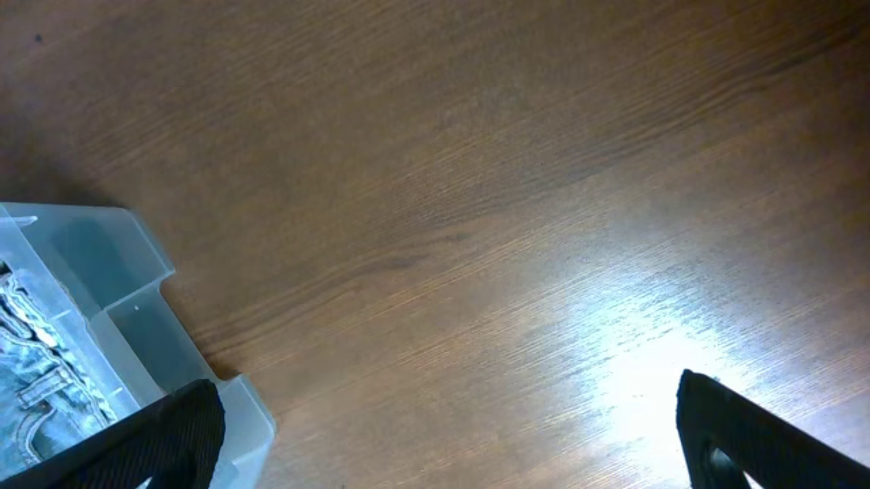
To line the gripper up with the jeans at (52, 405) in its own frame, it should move 24.3 cm left and 14.0 cm down.
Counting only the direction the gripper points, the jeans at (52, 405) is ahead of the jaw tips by 13.7 cm.
